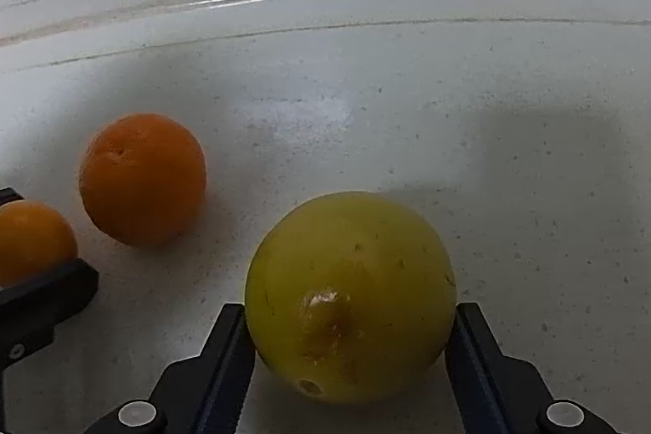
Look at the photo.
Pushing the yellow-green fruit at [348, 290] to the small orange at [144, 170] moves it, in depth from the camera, farther
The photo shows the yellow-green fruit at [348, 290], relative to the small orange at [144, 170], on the right.
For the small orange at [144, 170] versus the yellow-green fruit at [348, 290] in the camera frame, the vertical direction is up.
